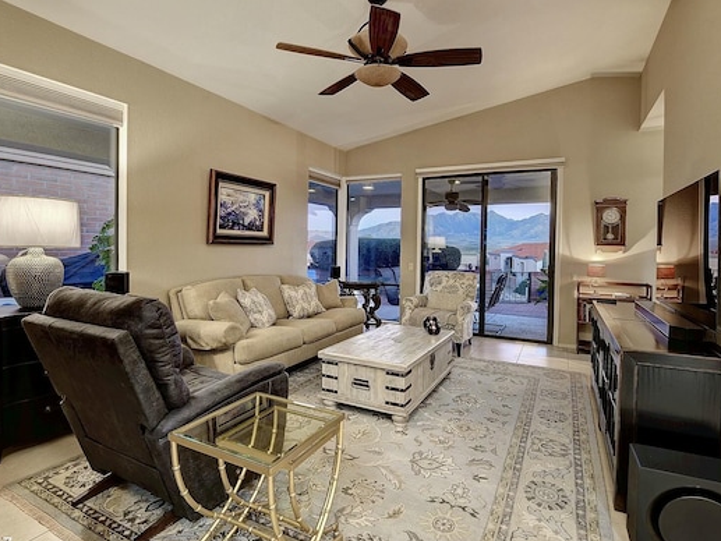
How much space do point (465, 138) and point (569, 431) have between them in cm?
446

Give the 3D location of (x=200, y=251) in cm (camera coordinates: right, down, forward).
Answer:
(-168, -20, 426)

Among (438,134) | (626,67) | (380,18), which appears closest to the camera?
(380,18)

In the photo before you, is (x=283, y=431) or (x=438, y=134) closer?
(x=283, y=431)

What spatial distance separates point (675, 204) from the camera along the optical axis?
2.96 meters

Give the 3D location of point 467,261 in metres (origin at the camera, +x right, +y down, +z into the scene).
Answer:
(1.62, -0.14, 6.44)

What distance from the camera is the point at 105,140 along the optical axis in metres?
3.47

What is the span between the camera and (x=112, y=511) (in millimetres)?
1927

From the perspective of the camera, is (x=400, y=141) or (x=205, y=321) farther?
(x=400, y=141)

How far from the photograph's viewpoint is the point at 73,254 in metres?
3.25

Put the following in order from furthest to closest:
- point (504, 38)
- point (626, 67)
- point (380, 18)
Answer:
1. point (626, 67)
2. point (504, 38)
3. point (380, 18)

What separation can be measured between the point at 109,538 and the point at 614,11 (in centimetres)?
537

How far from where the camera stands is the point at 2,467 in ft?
7.46

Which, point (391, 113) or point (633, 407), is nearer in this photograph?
point (633, 407)

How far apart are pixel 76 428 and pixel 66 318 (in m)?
0.69

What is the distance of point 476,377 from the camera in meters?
4.19

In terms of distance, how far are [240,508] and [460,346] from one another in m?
3.62

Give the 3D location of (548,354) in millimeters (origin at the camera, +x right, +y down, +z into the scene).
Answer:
(2304, 1040, 5265)

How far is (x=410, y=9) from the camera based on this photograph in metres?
3.45

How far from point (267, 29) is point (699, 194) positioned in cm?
320

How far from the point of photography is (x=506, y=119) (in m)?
6.02

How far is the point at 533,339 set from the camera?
237 inches

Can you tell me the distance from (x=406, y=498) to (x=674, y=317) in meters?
2.08
